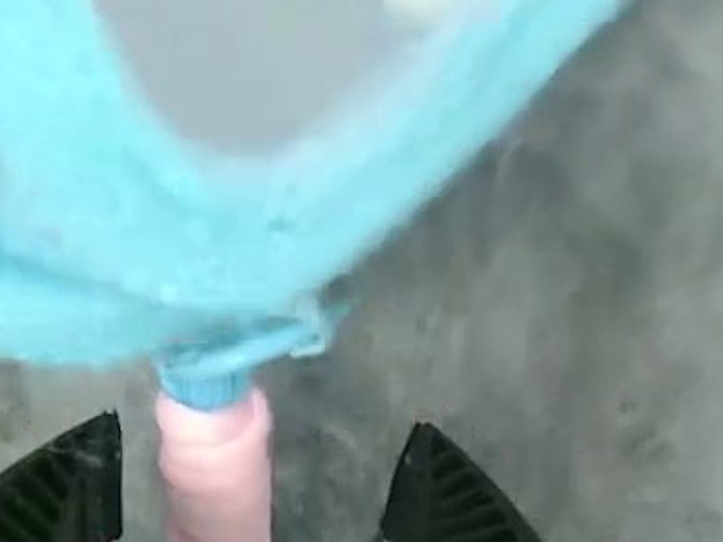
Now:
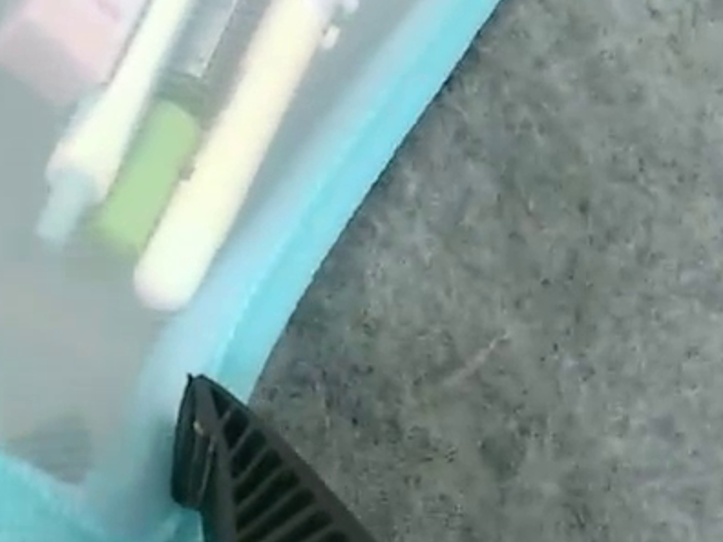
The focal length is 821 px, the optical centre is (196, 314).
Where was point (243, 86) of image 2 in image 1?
out of view
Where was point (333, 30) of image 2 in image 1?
out of view
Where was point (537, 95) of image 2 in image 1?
out of view
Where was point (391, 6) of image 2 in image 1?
out of view
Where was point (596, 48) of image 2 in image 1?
out of view
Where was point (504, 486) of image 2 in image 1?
out of view
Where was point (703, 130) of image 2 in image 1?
out of view
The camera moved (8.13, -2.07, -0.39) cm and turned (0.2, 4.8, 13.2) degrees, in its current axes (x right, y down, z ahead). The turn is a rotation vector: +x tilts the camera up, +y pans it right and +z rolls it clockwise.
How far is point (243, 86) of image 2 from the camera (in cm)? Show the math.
Match in image 1: out of view, so can't triangulate
Depth ≈ 16.6 cm
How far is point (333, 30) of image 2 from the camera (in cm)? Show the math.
Match in image 1: out of view, so can't triangulate
Depth ≈ 17.1 cm
